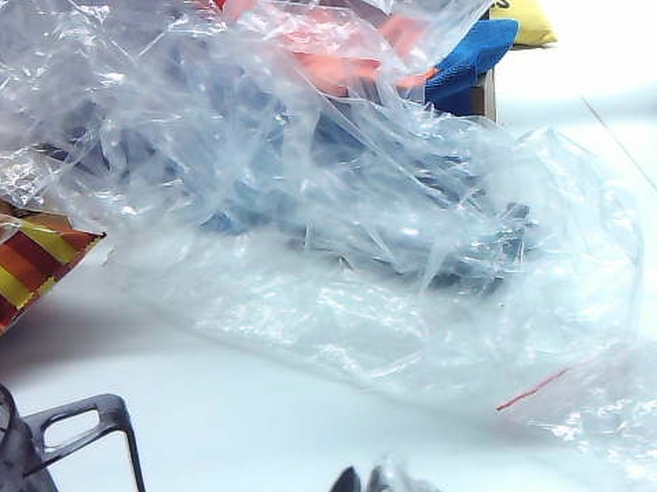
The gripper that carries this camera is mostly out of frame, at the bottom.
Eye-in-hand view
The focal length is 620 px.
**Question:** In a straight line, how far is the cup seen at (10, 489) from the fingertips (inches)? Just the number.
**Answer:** 5.6

